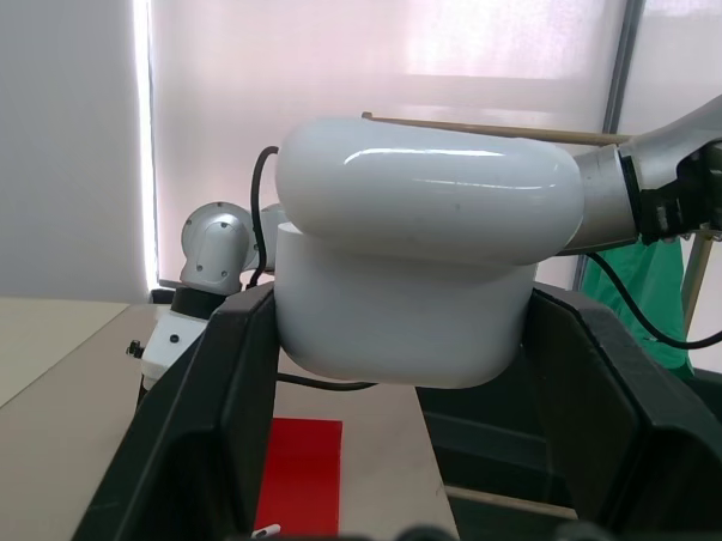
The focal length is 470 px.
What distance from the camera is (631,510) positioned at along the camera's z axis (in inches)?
2.71

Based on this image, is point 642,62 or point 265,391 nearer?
point 265,391

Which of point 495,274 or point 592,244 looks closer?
point 495,274

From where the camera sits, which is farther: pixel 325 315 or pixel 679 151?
pixel 679 151

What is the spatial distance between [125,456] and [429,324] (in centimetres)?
5.5

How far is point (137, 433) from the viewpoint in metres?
0.06

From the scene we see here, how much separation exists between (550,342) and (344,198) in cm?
4.6

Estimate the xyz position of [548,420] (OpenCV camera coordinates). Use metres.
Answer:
(0.033, 0.026, 0.082)

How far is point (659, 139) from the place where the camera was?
0.972 feet

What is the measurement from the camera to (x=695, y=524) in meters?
0.06

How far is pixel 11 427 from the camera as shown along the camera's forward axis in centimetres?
37.9

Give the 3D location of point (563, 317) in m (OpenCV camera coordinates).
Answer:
(0.035, 0.008, 0.081)

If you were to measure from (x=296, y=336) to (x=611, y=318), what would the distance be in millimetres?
56

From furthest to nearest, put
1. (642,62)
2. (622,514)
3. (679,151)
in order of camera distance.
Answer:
(642,62)
(679,151)
(622,514)

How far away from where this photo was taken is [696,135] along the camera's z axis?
28.3 centimetres

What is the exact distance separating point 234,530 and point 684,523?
0.07 metres

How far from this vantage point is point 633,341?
0.07m

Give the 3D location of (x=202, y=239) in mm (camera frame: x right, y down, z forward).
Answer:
(-127, -25, 375)

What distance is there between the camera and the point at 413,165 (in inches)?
2.88

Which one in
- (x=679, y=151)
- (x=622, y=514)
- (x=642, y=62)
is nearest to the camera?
(x=622, y=514)

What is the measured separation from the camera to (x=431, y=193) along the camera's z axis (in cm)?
7.3

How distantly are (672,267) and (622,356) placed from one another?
39.01 inches

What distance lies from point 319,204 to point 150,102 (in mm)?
1154
